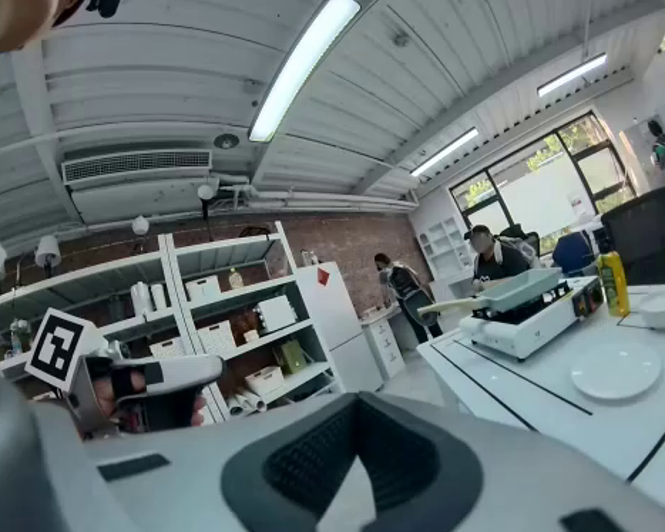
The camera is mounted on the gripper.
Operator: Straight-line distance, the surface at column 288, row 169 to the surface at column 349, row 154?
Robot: Straight line: 0.87 metres.
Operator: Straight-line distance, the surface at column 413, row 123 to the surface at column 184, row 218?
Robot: Straight line: 2.99 metres.
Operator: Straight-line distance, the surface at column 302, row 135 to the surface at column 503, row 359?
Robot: Straight line: 2.64 metres.
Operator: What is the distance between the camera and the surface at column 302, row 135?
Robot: 2.27 metres, roughly.
